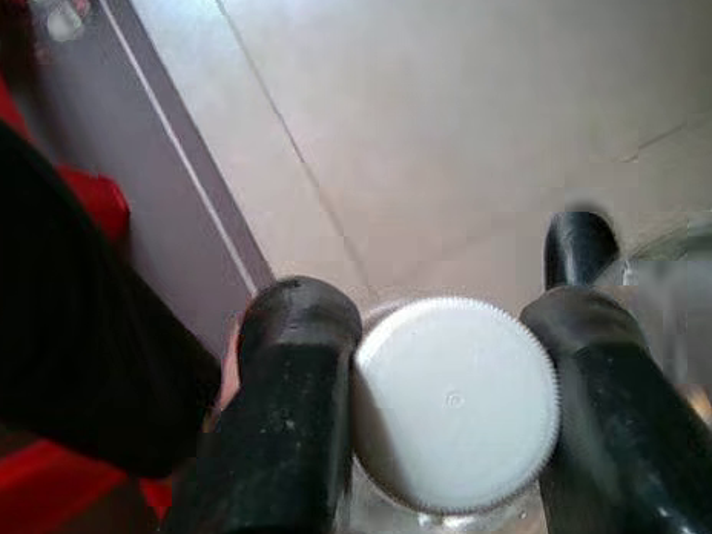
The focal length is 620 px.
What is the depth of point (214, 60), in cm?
71.6
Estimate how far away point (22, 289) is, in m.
0.302
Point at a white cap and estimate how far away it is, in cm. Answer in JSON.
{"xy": [456, 399], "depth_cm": 7.7}
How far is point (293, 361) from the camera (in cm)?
7.0
